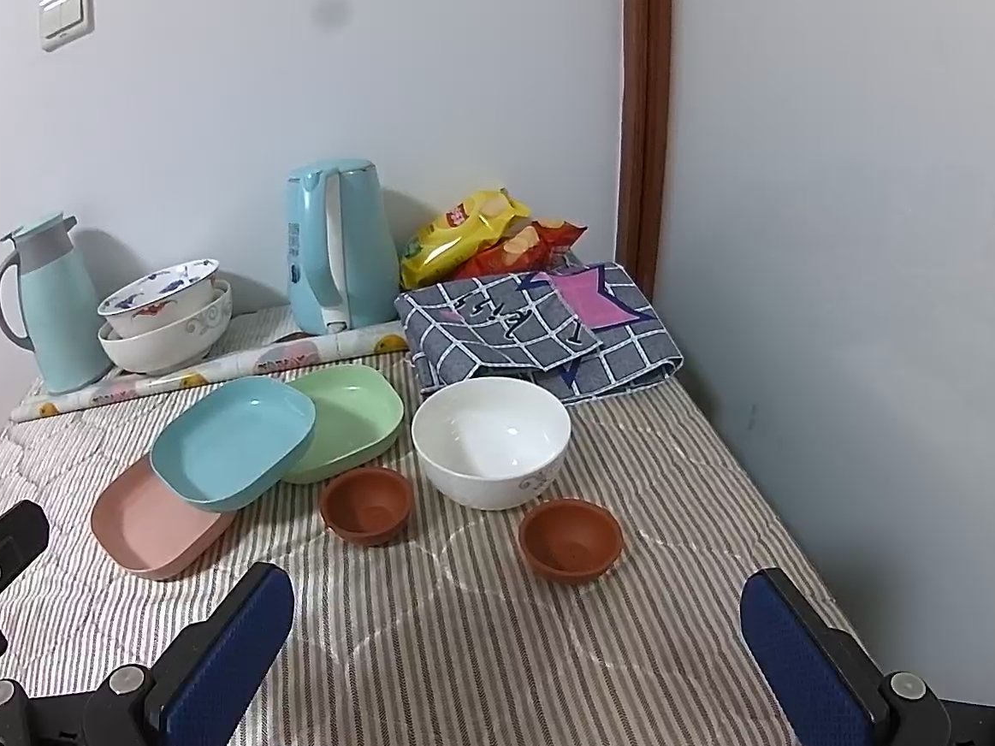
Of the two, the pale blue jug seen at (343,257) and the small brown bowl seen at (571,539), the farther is the pale blue jug.
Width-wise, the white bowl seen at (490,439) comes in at 11.5 centimeters.
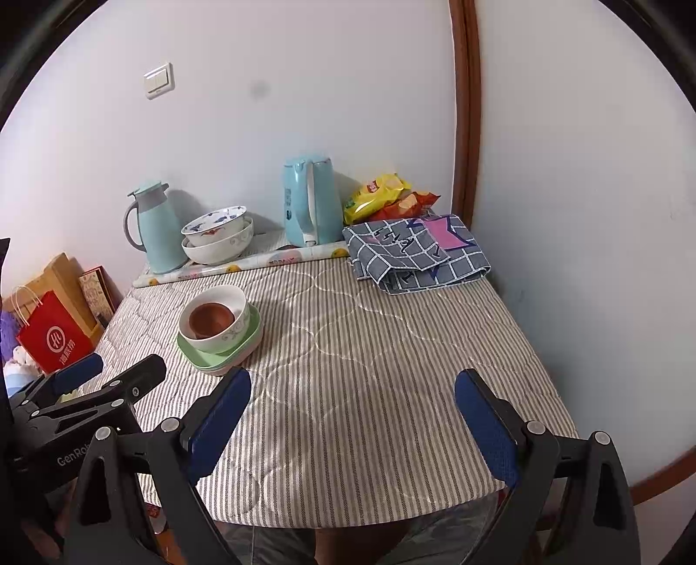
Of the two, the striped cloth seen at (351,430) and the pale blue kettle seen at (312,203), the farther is the pale blue kettle.
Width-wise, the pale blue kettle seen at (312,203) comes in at 12.3 centimeters.
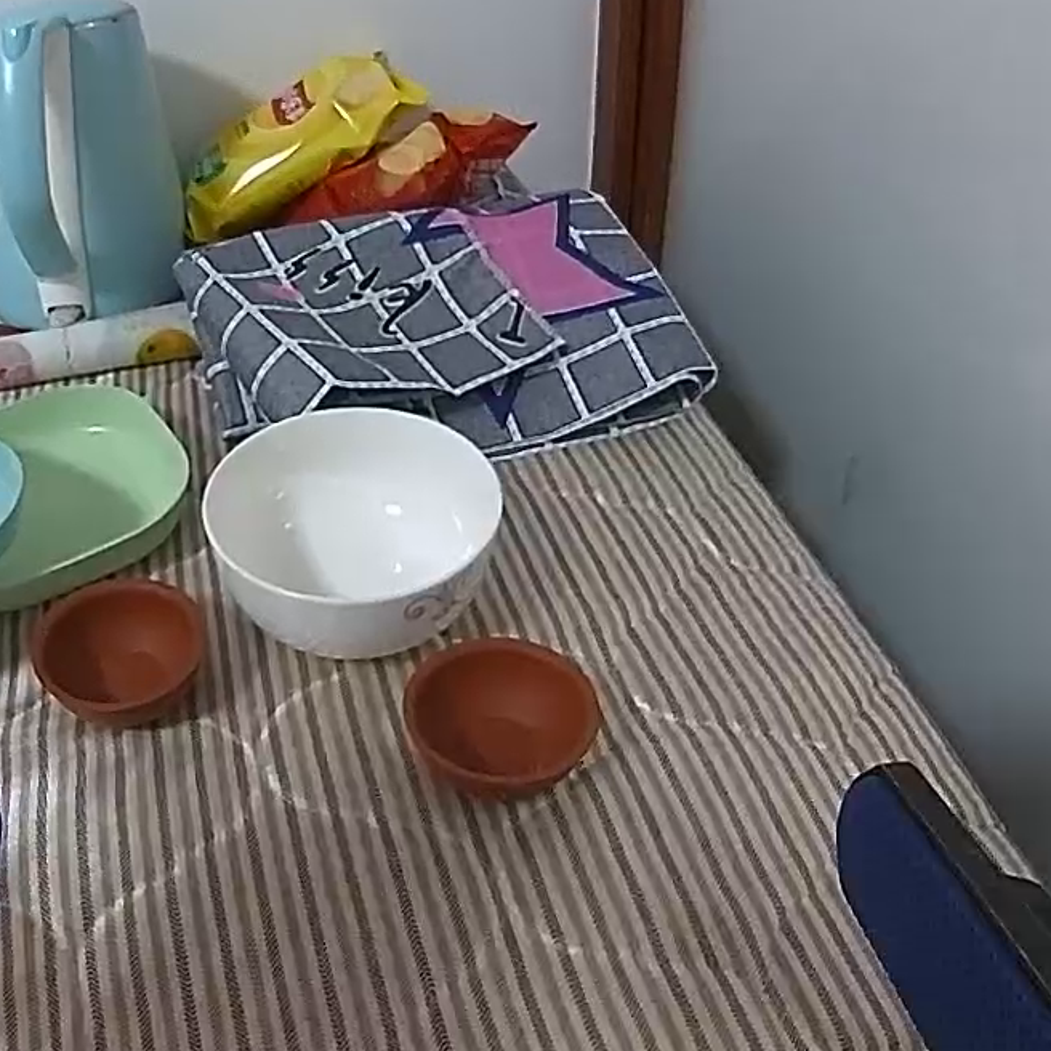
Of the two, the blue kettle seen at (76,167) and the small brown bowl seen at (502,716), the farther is the blue kettle.
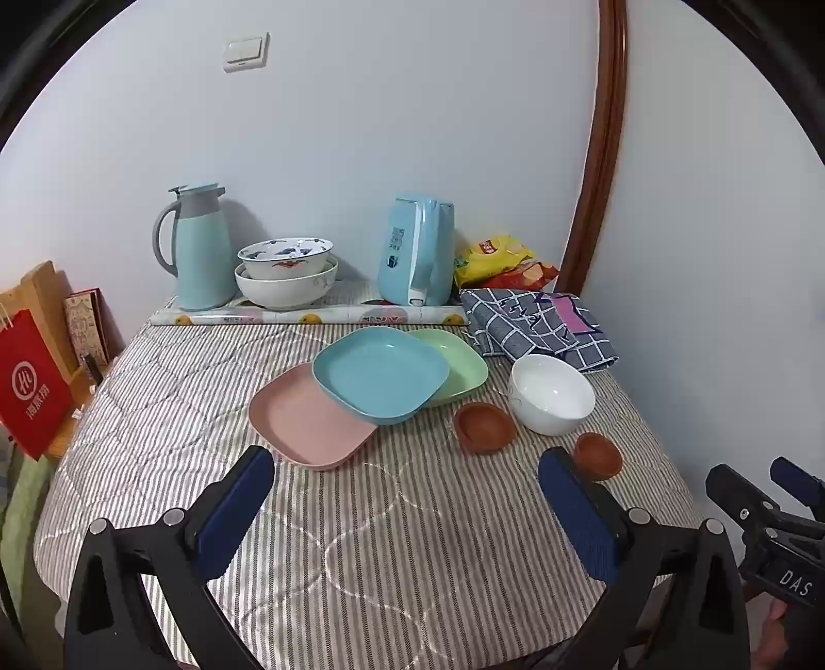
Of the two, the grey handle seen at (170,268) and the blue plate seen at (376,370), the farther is the grey handle.
